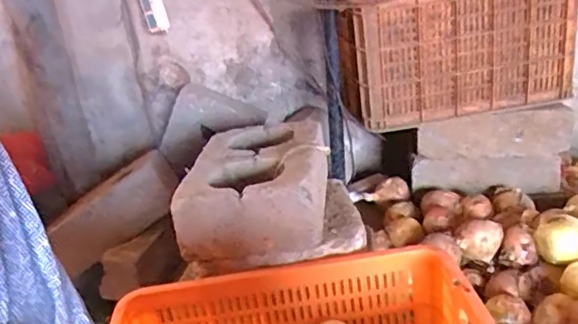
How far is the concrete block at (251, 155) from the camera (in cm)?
105.3
